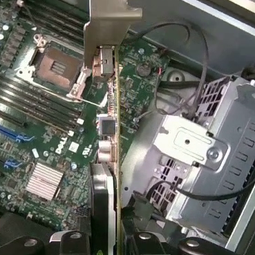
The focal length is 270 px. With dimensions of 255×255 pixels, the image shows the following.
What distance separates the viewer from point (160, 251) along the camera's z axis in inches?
3.84

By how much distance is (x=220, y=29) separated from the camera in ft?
0.978

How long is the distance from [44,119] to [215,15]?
249mm

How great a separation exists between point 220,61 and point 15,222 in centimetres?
34.6

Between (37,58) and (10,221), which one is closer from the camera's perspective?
(10,221)

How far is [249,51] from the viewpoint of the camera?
0.326 meters

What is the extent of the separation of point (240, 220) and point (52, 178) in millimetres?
240

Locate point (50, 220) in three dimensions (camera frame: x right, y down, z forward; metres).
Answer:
(-0.113, 0.138, 0.387)

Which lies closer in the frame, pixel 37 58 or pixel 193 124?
pixel 193 124

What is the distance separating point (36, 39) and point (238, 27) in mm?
261

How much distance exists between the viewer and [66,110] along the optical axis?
1.263ft

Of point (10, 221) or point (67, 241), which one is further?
point (10, 221)

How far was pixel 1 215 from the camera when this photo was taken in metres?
0.344

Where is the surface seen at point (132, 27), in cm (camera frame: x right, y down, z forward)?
(0.7, -14.1, 39.4)

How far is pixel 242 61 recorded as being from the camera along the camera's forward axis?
0.359 meters

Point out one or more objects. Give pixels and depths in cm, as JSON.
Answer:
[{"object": "drive cage", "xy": [215, 153], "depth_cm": 34.2}, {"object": "motherboard", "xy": [55, 146], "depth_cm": 38.9}]

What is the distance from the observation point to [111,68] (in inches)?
5.63

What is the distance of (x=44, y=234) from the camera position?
340 mm
